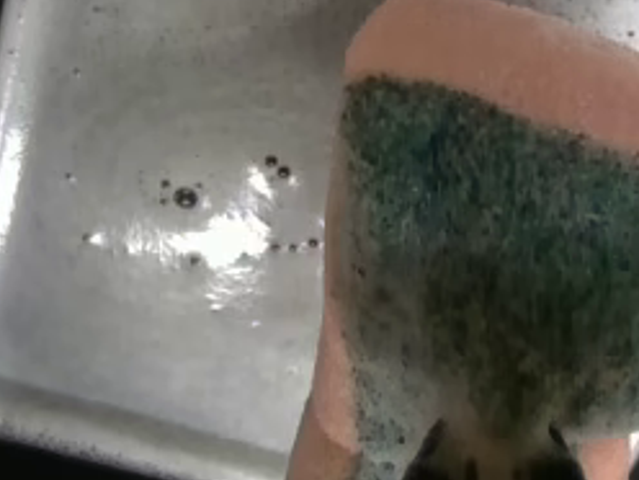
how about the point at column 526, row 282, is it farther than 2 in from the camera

Yes

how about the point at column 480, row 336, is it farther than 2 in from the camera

Yes

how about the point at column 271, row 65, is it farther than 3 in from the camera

Yes

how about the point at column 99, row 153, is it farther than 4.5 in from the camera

Yes

